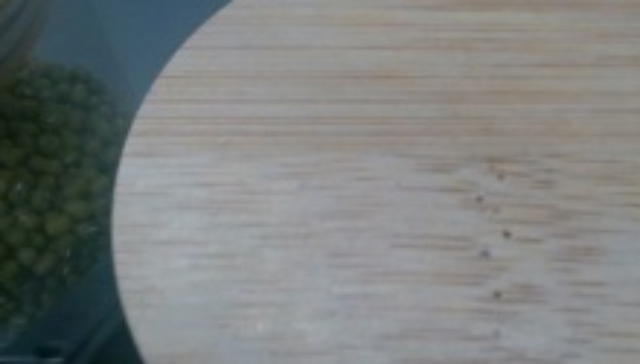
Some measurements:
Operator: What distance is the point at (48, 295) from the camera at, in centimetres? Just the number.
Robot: 12.2
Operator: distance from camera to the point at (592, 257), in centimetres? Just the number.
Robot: 4.6
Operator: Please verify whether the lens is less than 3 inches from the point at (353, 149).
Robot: yes
